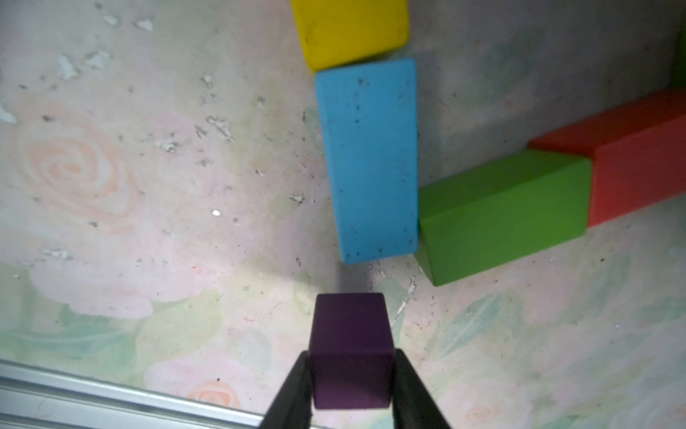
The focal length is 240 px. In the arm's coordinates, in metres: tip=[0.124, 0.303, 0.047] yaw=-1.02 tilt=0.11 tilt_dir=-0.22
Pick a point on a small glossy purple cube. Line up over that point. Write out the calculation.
Small glossy purple cube: pixel (348, 330)
Where the gripper would land: (345, 356)
Error right in the picture ≈ 0.001 m
Error up in the picture ≈ 0.013 m
Picture right, in the arm's axes = (cos(yaw), sin(yaw)) = (cos(-1.02), sin(-1.02)) = (0.523, -0.852)
Picture up, in the arm's axes = (-sin(yaw), cos(yaw)) = (0.852, 0.523)
Move = error right × picture right + error up × picture up = 0.001 × (0.523, -0.852) + 0.013 × (0.852, 0.523) = (0.012, 0.006) m
New position = tip + move = (0.124, 0.303) + (0.012, 0.006) = (0.136, 0.309) m
Length of the move = √(0.012² + 0.006²) = 0.013 m
Lined up before the move (within 0.02 m)? 0.013 < 0.02, so yes
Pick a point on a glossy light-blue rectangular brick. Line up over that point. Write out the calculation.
Glossy light-blue rectangular brick: pixel (371, 159)
Where the gripper would land: (345, 356)
Error right in the picture ≈ 0.008 m
Error up in the picture ≈ 0.070 m
Picture right, in the arm's axes = (cos(yaw), sin(yaw)) = (cos(-1.02), sin(-1.02)) = (0.523, -0.852)
Picture up, in the arm's axes = (-sin(yaw), cos(yaw)) = (0.852, 0.523)
Move = error right × picture right + error up × picture up = 0.008 × (0.523, -0.852) + 0.070 × (0.852, 0.523) = (0.064, 0.030) m
New position = tip + move = (0.124, 0.303) + (0.064, 0.030) = (0.188, 0.333) m
Length of the move = √(0.064² + 0.030²) = 0.071 m
Lined up before the move (within 0.02 m)? 0.071 ≥ 0.02, so no
